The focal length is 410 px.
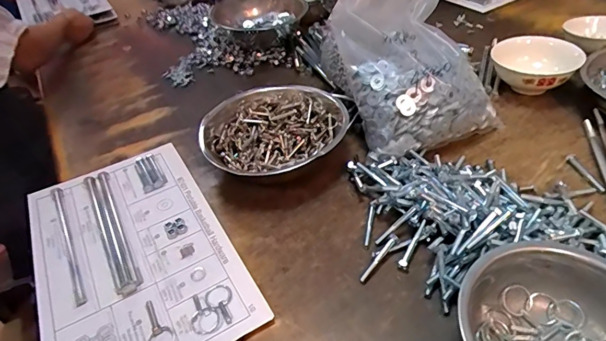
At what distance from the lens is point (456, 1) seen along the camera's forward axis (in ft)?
3.535

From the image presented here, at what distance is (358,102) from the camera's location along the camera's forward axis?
0.625 m

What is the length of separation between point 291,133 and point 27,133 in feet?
1.749

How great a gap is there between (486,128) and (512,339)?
359 mm

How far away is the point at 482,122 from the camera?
64.2 cm

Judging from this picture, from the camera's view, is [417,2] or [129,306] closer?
[129,306]

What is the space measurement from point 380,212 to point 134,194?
349 mm

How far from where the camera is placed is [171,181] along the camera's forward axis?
2.063 ft

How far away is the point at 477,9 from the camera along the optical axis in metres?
1.051

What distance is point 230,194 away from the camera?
0.591m

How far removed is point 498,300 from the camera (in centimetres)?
41.3

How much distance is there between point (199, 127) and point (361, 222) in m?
0.284

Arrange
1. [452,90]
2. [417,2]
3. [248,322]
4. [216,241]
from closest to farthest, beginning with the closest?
[248,322] → [216,241] → [452,90] → [417,2]

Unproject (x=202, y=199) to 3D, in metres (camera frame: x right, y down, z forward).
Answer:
(-0.141, 0.041, 0.579)

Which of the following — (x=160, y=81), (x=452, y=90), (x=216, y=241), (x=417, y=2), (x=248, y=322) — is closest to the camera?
(x=248, y=322)

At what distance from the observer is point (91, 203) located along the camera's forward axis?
1.970 feet

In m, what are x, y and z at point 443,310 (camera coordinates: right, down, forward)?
(0.148, 0.148, 0.434)

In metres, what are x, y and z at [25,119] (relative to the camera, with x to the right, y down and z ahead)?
(-0.528, -0.097, 0.782)

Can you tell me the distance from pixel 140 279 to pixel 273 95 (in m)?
0.372

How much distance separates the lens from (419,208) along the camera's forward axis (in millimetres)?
507

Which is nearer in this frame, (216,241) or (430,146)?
(216,241)

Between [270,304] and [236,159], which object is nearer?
[270,304]

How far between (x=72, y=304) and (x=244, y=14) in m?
0.748
